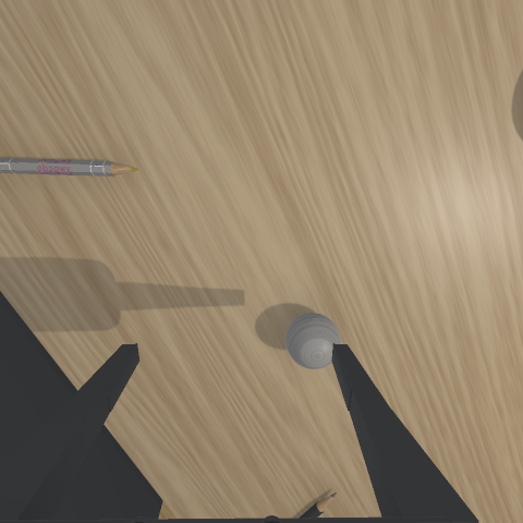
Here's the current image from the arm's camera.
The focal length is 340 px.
side-to-side offset of the pencil near <52, 167> from fingertips
1. left: 0.12 meters
2. right: 0.12 meters
1.
What direction, left or right, puts the gripper in line with the point at <436, 198>?
1. right
2. left
1.
quick check: the ball left or right of the tool tip
1. left
2. right
2.
How far in front of the tool tip does the ball sit along the tool axis, ignoring sideways offset?
1. 0.02 meters
2. 0.01 meters
3. 0.03 meters
4. 0.06 meters
3.
How far must the end effector move forward until its tips are level with the pencil near <52, 167>?
1. 0.13 meters
2. 0.06 meters
2.
How much up or down, in end-effector terms, separates the jaws' aim from the pencil near <52, 167>?
1. down: 0.10 meters
2. up: 0.10 meters
2.
